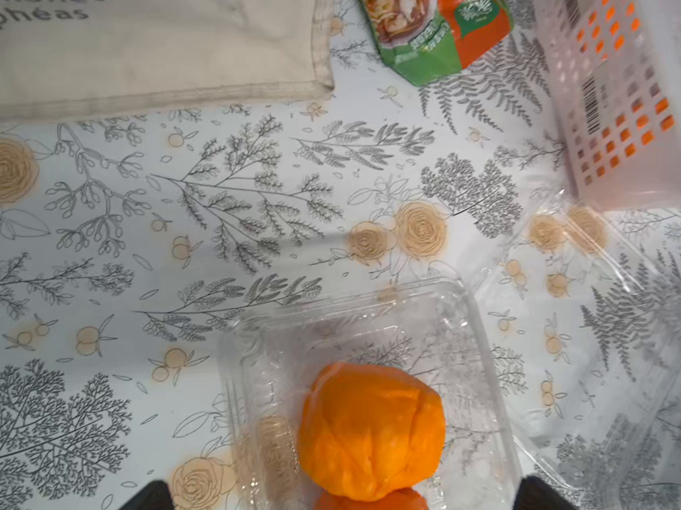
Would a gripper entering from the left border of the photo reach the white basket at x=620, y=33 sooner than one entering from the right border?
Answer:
No.
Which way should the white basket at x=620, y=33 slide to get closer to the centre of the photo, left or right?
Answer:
Left.
